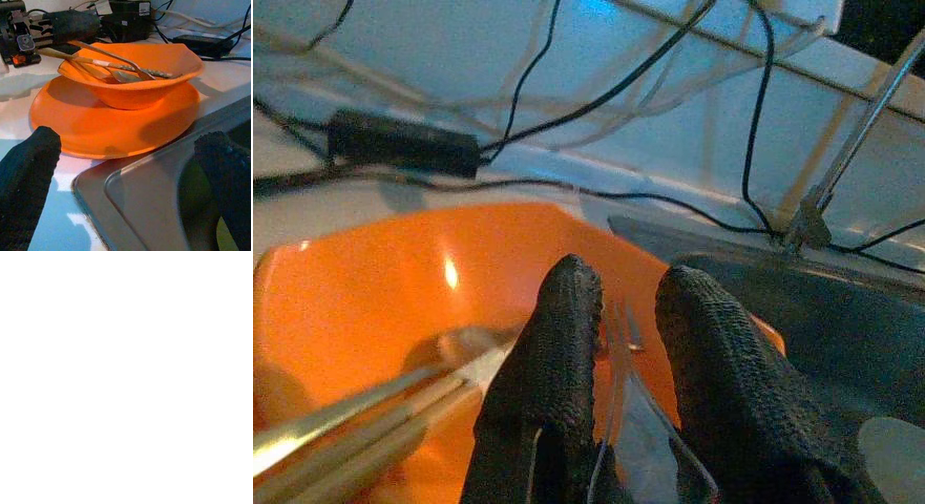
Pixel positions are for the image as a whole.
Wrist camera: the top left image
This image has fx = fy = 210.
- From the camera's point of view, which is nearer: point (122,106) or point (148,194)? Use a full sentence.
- Between point (122,106) and point (148,194), the one closer to the camera is point (148,194).
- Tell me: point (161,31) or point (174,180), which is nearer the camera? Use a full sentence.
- Looking at point (161,31) and point (174,180), what sits nearer the lens is point (174,180).
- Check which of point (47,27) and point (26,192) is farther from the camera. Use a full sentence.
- Between point (47,27) and point (26,192), the more distant from the lens is point (47,27).
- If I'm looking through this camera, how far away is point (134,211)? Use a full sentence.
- The distance between the camera and point (134,211) comes out to 16.1 cm.
